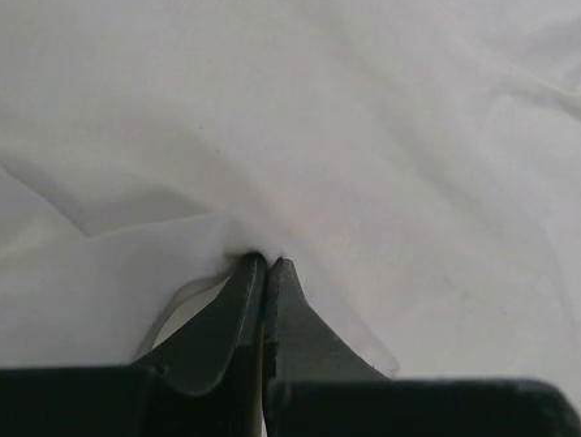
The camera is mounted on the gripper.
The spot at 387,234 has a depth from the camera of 22.3 cm.
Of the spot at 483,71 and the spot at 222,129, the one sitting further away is the spot at 483,71.
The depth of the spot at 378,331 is 23.4 cm.
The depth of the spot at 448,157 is 22.8 cm.
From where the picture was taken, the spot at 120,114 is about 16.8 cm away.
